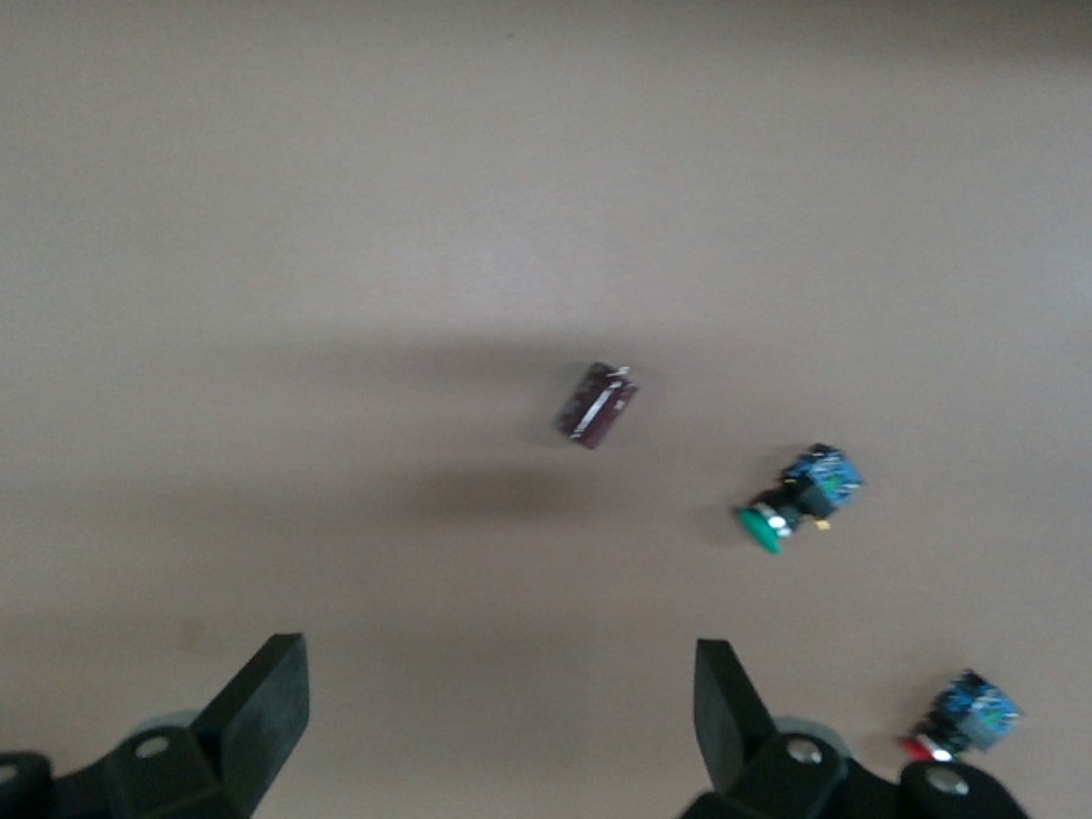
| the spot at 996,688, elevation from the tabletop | 0.021m |
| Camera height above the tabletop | 0.437m |
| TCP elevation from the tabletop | 0.286m |
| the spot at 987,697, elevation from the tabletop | 0.025m |
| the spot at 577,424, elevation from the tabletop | 0.024m |
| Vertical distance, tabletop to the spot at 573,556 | 0.000m |
